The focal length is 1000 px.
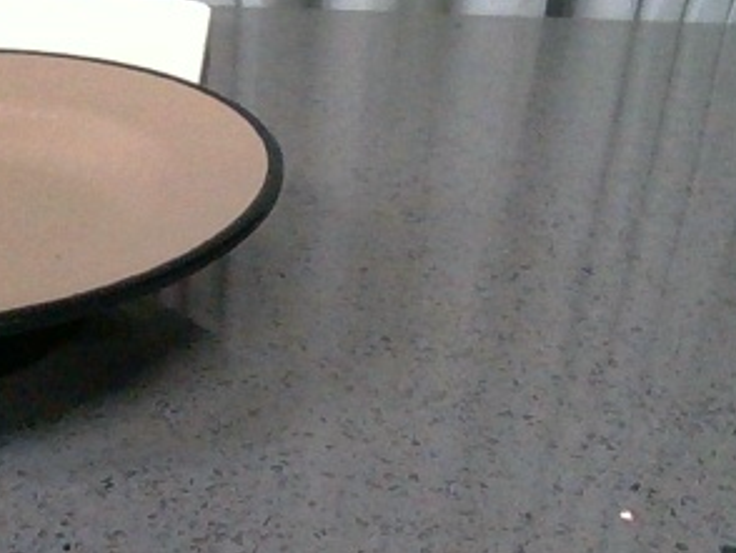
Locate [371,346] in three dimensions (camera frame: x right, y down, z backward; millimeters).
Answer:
(1, 21, -294)

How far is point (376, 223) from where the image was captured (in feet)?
1.237

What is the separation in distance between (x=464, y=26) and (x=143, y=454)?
50.9 centimetres

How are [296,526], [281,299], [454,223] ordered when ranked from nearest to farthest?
[296,526], [281,299], [454,223]

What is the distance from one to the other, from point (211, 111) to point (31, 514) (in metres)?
0.157

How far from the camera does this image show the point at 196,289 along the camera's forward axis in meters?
0.317

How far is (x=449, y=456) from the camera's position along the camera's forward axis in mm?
248

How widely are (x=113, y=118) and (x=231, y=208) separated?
4.20 inches

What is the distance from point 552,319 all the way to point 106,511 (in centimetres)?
16.0

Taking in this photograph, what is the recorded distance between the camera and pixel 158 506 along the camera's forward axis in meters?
0.217

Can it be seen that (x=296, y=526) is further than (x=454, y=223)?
No

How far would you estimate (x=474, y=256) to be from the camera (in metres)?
0.358

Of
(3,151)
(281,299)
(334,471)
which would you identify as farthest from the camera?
(3,151)

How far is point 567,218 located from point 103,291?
0.232 m

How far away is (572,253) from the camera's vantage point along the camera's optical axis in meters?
0.367

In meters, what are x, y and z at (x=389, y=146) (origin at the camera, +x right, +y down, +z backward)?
(0.008, -0.058, -0.458)

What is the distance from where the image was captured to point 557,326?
0.316 metres

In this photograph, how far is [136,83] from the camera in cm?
34.6

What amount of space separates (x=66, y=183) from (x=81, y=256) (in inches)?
2.36

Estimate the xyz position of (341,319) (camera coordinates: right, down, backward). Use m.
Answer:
(-0.008, 0.013, -0.307)

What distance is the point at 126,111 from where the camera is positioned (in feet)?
1.111

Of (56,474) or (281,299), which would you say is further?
(281,299)

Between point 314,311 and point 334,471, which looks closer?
point 334,471
